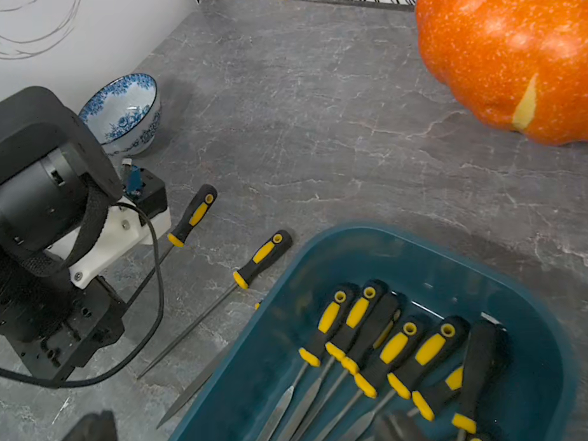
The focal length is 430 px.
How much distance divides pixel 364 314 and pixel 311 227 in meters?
0.099

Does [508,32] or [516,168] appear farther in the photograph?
[516,168]

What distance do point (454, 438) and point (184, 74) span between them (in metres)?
0.523

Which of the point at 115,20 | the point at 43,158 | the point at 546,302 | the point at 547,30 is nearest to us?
the point at 43,158

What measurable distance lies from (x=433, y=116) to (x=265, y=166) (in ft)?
0.567

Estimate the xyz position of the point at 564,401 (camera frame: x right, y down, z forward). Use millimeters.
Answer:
(126, 78, 225)

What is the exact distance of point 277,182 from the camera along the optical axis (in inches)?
17.27

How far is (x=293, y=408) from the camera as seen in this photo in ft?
1.037

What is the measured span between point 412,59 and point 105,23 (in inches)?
19.05

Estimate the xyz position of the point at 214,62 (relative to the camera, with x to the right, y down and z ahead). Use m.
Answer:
(-0.117, -0.214, 0.593)

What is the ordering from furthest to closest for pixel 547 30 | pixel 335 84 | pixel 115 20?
pixel 115 20 → pixel 335 84 → pixel 547 30

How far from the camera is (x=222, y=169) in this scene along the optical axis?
471 millimetres

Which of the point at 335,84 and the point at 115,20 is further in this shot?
the point at 115,20

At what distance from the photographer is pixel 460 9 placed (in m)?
0.315

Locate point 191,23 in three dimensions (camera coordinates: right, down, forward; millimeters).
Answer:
(-172, -305, 672)

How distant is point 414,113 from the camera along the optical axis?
17.26 inches

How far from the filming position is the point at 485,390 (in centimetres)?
27.9

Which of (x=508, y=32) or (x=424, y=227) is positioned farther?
(x=424, y=227)

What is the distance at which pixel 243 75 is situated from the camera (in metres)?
0.556

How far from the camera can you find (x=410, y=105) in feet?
1.460

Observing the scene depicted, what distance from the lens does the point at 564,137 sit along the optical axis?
33.3 cm

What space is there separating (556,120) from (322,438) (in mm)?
259

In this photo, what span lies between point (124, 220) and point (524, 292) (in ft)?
0.831
